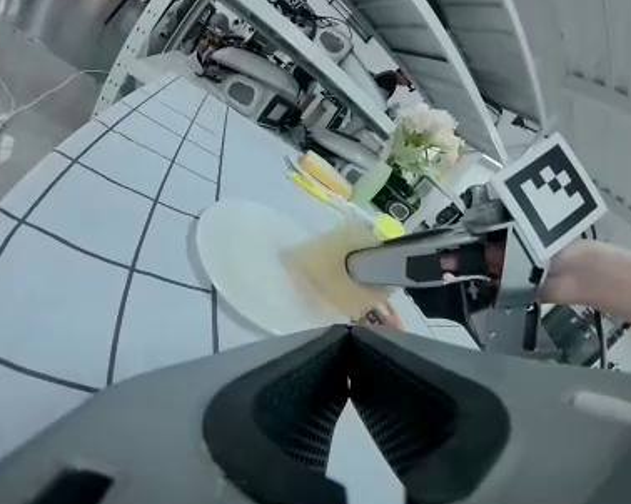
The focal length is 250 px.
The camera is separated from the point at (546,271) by 11.8 centimetres.
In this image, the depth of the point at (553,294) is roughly 13.1 centimetres.
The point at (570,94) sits 144.9 centimetres from the camera.
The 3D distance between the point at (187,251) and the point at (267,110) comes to 94.9 centimetres.
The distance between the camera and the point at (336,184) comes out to 46.3 centimetres.
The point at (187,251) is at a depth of 17.2 centimetres.
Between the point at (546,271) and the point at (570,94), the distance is 315.5 centimetres.
